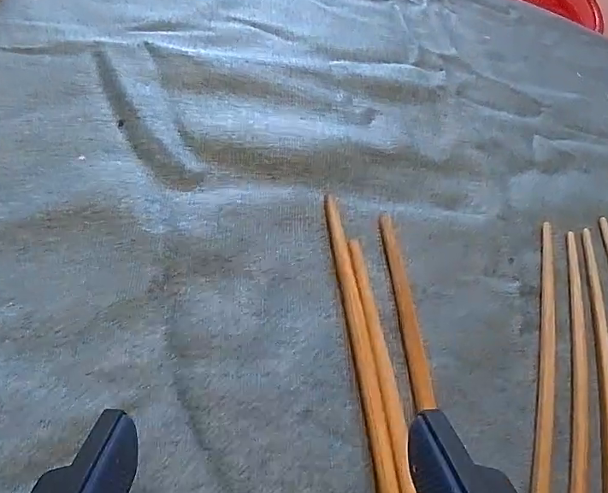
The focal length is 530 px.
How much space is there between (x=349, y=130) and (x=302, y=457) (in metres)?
0.173

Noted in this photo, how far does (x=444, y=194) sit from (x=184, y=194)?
0.131 meters

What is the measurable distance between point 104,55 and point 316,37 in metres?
0.136

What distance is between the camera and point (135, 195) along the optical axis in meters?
0.217

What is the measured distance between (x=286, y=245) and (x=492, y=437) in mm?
117

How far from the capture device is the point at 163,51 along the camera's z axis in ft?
0.918

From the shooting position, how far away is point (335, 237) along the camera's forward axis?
0.228 metres

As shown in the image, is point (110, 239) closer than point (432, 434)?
No

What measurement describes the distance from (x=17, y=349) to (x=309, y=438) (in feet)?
0.360

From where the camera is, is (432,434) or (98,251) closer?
(432,434)

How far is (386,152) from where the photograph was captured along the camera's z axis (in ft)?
0.894

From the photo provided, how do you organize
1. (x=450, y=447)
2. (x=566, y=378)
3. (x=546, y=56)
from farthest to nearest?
(x=546, y=56)
(x=566, y=378)
(x=450, y=447)

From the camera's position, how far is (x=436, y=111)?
1.010 feet

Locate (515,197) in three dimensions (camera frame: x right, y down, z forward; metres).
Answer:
(0.119, -0.029, 0.280)

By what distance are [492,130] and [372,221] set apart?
0.130 m

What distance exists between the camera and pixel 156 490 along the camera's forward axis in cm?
15.2

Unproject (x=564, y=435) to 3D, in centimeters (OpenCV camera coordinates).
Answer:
(11.6, 8.0, 20.0)

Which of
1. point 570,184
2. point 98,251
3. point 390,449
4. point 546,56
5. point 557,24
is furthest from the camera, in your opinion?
point 557,24

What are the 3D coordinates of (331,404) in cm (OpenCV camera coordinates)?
(1.0, 5.7, 18.5)

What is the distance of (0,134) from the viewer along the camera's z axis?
0.718 feet

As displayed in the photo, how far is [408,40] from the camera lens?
13.89 inches

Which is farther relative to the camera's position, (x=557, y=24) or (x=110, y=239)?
(x=557, y=24)

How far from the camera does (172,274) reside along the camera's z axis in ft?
0.656
